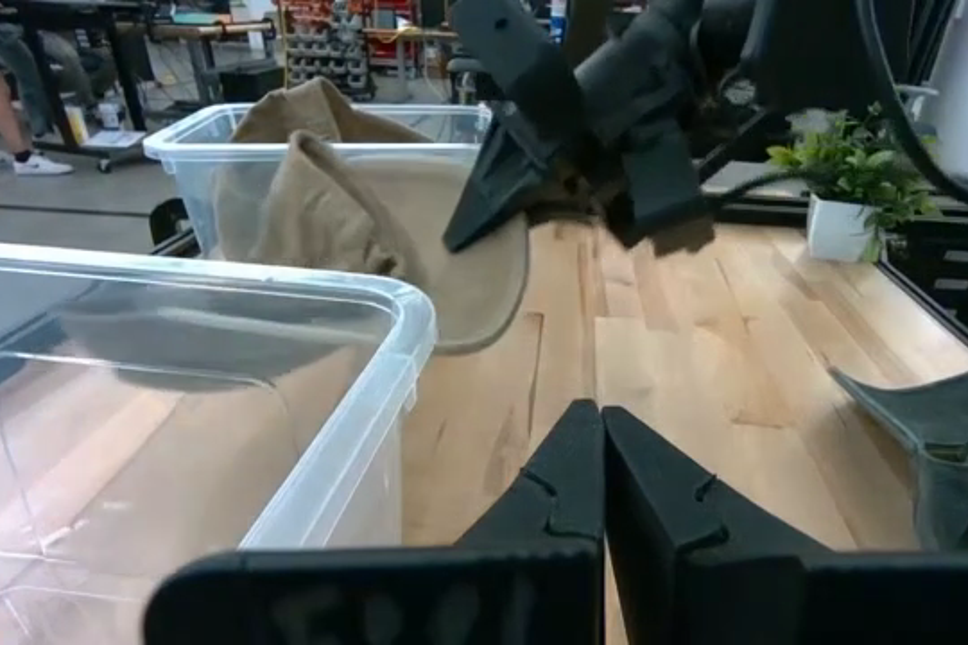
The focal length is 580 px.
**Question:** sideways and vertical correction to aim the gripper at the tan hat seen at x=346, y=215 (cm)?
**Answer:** Correction is 13.2 cm to the left and 0.2 cm up.

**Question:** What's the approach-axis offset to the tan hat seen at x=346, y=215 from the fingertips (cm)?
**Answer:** 24.3 cm from the fingertips.

